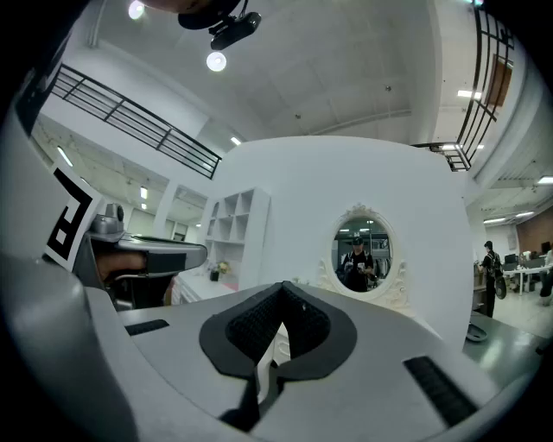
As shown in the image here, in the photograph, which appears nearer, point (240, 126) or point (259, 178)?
point (259, 178)

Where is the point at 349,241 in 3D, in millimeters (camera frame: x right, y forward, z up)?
(526, 935, -168)

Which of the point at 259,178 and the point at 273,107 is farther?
the point at 273,107

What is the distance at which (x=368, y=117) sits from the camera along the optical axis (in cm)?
332.0

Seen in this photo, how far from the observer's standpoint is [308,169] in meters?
1.41

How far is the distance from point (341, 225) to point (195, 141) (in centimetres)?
411.4

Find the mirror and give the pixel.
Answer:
[363, 255]

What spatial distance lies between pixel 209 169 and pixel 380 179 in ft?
12.68

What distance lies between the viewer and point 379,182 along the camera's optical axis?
0.92m

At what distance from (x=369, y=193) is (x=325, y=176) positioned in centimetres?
46.9

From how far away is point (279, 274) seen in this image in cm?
119.0

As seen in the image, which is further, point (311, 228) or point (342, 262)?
point (311, 228)

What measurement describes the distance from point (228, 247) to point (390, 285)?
1765 mm

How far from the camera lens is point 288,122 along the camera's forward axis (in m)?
4.32

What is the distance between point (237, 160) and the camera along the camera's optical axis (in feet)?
8.62

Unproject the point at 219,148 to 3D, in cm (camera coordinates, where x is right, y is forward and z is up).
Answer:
(-244.7, 445.4, 281.7)

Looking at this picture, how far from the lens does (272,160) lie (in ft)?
6.14

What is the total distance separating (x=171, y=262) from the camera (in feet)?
0.33
